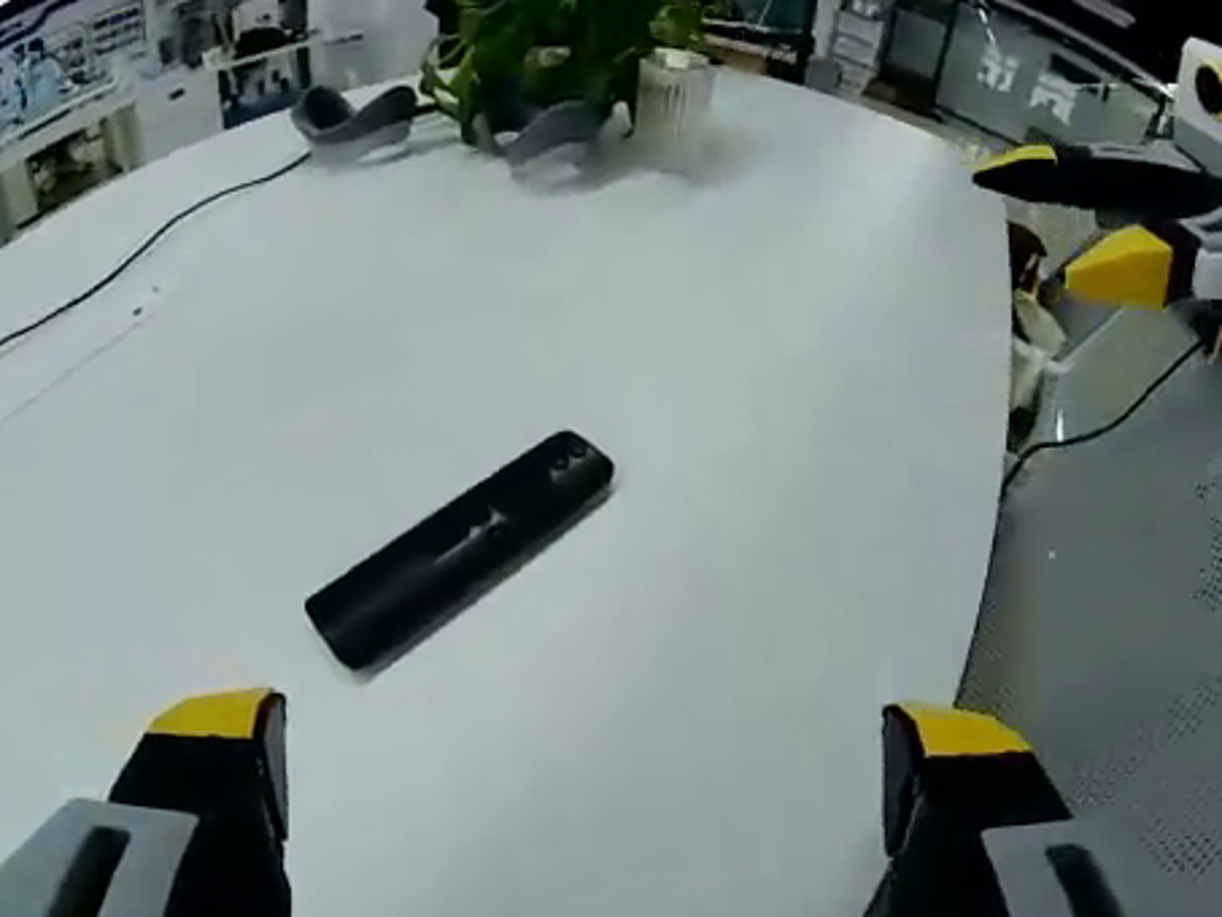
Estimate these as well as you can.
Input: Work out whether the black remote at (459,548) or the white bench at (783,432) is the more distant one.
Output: The white bench.
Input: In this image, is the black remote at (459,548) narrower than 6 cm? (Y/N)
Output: Y.
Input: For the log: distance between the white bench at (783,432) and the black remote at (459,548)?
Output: 18.6 cm.
